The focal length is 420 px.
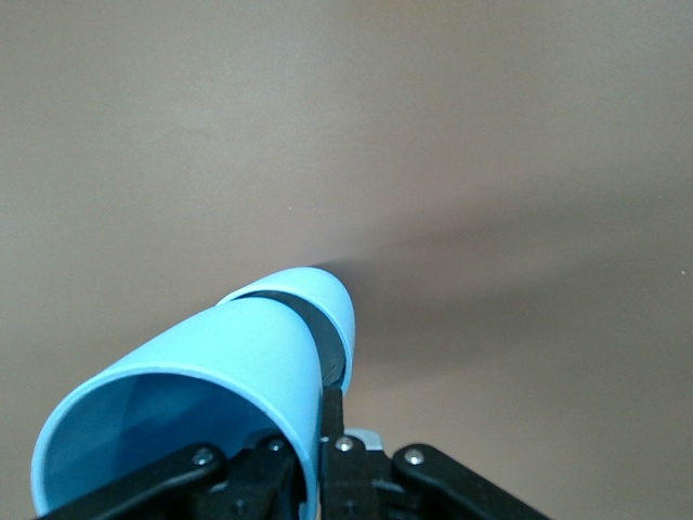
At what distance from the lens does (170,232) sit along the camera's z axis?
1.001ft

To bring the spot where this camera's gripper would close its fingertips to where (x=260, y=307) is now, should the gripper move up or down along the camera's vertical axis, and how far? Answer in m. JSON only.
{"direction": "up", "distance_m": 0.041}

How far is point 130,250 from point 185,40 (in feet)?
0.501

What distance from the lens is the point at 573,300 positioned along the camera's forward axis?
29.6 cm

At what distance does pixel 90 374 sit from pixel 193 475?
0.948 feet

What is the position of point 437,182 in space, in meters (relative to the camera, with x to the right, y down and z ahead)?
(0.060, -0.054, 0.286)

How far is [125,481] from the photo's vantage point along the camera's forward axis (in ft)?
0.329

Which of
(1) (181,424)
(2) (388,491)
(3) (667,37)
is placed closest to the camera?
(2) (388,491)

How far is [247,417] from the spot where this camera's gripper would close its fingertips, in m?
0.054

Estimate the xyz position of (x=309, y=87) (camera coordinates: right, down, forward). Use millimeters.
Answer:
(-27, -116, 278)

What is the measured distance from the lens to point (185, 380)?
190 mm

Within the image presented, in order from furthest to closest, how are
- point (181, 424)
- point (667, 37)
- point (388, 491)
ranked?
point (667, 37) → point (181, 424) → point (388, 491)

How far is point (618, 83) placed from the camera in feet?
0.870

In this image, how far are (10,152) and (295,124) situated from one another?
0.209 metres

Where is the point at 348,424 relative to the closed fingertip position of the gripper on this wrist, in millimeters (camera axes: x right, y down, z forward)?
(10, 68, 164)

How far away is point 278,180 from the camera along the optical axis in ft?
0.959

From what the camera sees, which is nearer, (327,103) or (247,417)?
(247,417)

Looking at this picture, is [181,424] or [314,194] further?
[314,194]

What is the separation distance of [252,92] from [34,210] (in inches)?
7.37

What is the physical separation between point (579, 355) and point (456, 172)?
0.533 ft

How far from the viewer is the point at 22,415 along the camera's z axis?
1.133ft

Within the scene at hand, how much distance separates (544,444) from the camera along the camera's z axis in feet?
1.053

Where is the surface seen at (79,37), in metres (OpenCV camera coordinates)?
(-0.182, -0.152, 0.281)

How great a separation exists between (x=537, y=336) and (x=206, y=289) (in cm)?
24.6

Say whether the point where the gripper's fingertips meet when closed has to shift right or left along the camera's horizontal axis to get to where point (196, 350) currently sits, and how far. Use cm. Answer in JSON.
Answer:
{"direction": "left", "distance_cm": 3.3}

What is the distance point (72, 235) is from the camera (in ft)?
1.018

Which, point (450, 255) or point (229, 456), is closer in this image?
point (229, 456)
